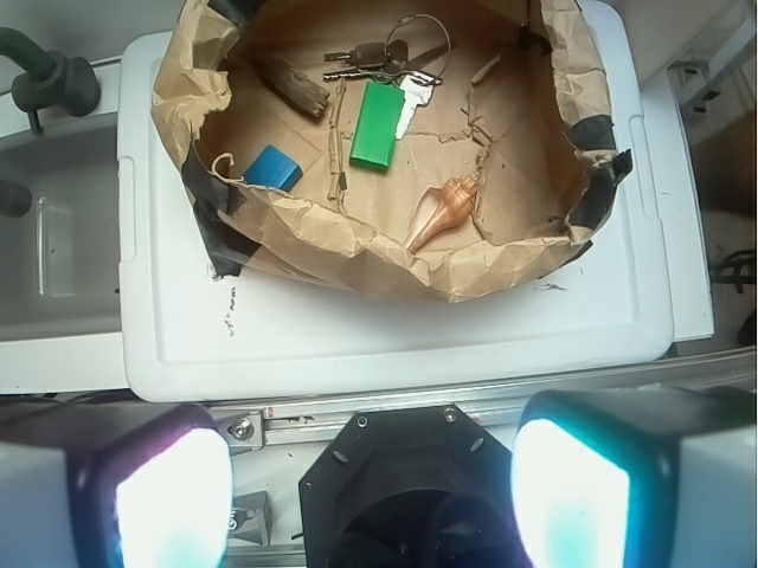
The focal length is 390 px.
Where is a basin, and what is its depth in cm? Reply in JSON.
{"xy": [59, 249], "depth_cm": 30.0}
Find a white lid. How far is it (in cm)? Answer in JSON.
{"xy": [392, 330], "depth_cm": 28.7}
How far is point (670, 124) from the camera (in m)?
0.294
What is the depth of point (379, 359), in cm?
28.5
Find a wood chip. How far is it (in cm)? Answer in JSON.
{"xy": [293, 85], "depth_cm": 29.1}
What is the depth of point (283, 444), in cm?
28.2
